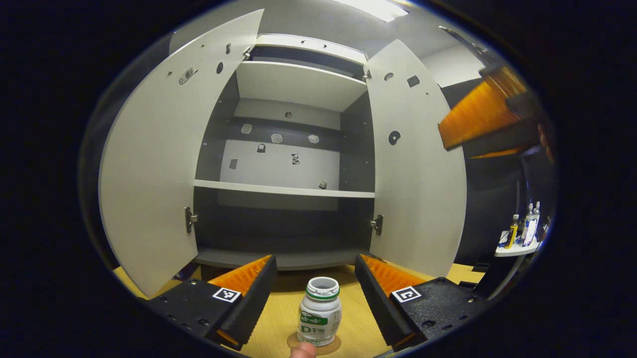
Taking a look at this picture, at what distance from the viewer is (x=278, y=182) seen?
0.62 metres

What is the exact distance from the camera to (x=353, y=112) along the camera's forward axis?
597mm

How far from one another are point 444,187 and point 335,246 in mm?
385

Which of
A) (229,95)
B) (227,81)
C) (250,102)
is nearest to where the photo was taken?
(227,81)

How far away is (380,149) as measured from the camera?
0.42 metres

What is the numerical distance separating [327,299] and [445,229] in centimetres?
24.5

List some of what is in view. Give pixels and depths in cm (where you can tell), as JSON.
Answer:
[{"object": "small white bottle", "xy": [319, 313]}, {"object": "cabinet shelves", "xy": [283, 189], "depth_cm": 34.7}, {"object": "round brown coaster", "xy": [327, 348]}, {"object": "small white side shelf", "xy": [517, 247]}]

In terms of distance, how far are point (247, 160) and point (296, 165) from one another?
0.671ft

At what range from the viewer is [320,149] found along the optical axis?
0.68m

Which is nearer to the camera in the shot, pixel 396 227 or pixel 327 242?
pixel 396 227

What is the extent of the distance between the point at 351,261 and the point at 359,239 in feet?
0.38

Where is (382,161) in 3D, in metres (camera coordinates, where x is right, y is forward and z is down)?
(0.178, 0.406, -0.063)

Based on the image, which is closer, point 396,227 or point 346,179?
point 396,227

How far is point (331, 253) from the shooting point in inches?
16.90

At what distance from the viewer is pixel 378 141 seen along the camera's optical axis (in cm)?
42.5

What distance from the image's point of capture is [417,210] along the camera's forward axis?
285 mm

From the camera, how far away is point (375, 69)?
41.1 centimetres

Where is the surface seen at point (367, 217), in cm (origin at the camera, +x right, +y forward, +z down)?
(14.9, 45.3, 12.2)
